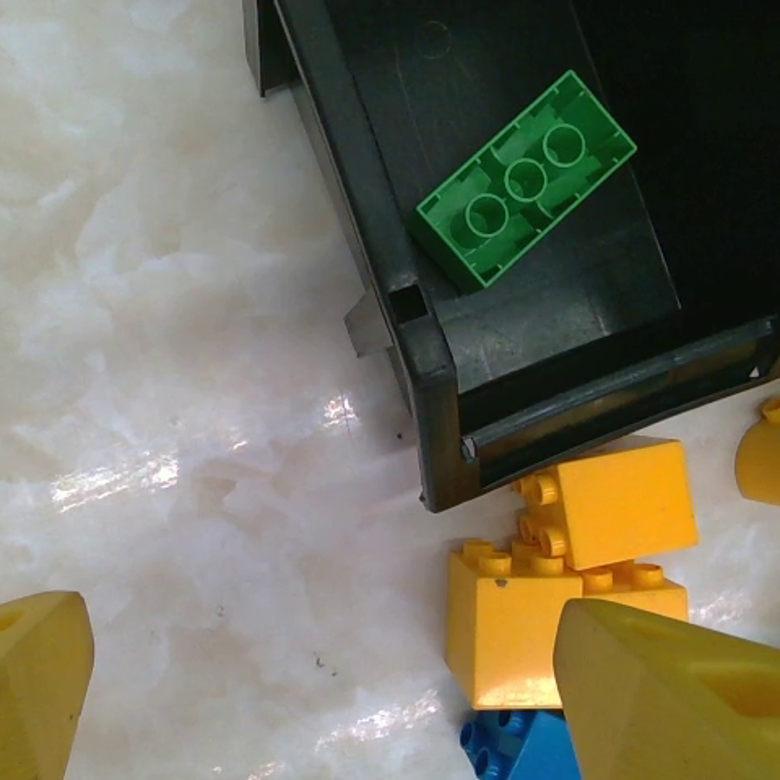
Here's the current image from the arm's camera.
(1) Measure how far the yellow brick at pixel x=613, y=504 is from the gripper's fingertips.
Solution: 125 mm
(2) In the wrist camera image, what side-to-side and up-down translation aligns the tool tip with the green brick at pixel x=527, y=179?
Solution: Right 62 mm, up 46 mm
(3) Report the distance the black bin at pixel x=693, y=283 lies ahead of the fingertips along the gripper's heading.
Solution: 133 mm
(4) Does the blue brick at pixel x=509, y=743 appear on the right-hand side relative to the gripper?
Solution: Yes
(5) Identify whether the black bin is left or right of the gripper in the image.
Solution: Right
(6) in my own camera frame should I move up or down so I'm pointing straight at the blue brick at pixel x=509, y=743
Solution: Down
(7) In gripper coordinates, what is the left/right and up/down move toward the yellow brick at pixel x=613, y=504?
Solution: Right 84 mm, down 38 mm
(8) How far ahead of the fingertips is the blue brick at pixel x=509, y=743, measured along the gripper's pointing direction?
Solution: 56 mm
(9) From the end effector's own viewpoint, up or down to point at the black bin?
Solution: Up
